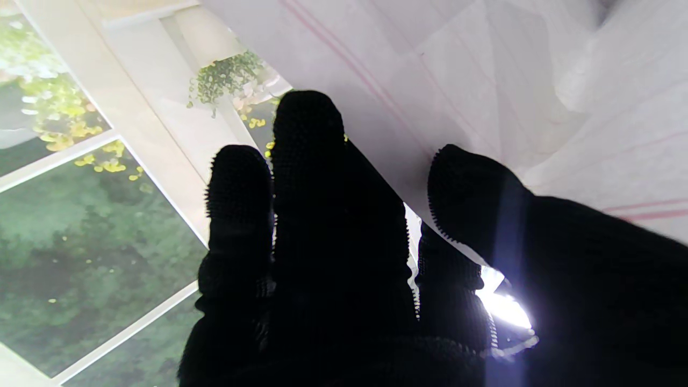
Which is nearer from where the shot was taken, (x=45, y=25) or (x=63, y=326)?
(x=45, y=25)

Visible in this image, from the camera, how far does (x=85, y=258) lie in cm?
34.1

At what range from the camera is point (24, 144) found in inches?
11.52

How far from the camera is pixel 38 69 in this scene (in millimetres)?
293

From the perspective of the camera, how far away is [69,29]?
30.5cm

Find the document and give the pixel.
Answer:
[484,81]

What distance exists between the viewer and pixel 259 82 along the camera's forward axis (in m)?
0.433

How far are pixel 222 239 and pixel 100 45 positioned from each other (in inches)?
14.79

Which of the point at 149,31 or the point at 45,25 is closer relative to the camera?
the point at 45,25

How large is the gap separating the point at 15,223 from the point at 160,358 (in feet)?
0.806

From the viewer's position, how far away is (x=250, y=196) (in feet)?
0.299

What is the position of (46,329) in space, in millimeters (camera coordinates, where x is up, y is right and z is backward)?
(-159, -349, -330)

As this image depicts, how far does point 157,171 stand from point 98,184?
61mm

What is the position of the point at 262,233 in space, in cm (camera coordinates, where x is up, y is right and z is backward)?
(-1.4, -2.9, -9.6)

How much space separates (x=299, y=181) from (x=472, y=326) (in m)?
0.080

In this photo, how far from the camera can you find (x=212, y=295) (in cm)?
9.2

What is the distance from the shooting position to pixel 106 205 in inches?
13.57

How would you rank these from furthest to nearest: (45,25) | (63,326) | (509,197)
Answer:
(63,326) → (45,25) → (509,197)
